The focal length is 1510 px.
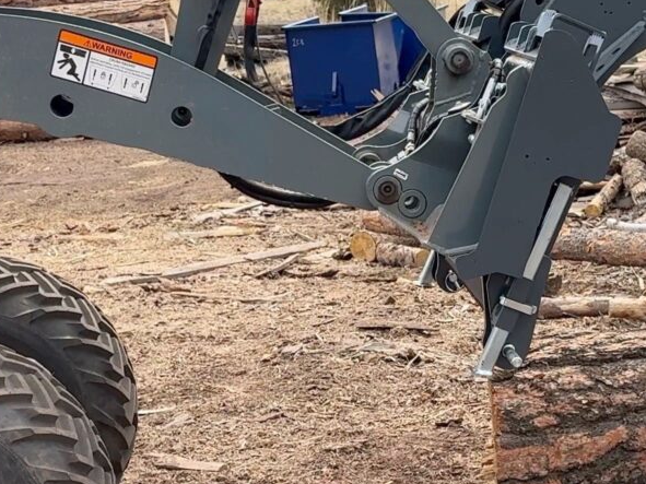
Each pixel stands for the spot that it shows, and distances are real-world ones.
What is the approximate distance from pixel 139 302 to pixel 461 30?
5.29 metres

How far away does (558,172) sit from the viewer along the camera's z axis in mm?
4693

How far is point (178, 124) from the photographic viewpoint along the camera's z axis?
4551 millimetres

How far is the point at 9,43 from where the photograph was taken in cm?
452

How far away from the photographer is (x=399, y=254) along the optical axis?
10.5 meters

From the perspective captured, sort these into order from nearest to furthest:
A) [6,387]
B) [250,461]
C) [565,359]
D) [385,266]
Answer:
[6,387] < [565,359] < [250,461] < [385,266]

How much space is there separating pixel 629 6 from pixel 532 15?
1.04 ft

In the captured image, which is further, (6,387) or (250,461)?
(250,461)

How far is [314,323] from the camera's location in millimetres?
8916

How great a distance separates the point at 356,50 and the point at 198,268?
4.89m

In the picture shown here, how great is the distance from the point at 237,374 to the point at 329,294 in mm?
1816

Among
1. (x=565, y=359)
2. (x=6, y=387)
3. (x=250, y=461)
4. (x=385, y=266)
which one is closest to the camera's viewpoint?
(x=6, y=387)

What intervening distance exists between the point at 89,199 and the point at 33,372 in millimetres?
10649

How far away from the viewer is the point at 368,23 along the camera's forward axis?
49.3 feet

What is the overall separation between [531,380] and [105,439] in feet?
5.36

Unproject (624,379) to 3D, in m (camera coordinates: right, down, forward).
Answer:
(1.03, 0.47, 5.08)

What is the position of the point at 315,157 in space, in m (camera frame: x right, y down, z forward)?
(-0.02, -0.25, 4.63)

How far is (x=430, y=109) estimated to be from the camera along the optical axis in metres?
4.95

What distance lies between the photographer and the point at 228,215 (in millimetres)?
13093

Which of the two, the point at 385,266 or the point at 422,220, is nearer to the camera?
the point at 422,220

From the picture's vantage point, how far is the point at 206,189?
15.0 metres

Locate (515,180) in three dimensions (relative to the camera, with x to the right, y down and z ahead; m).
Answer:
(0.60, -0.19, 4.68)
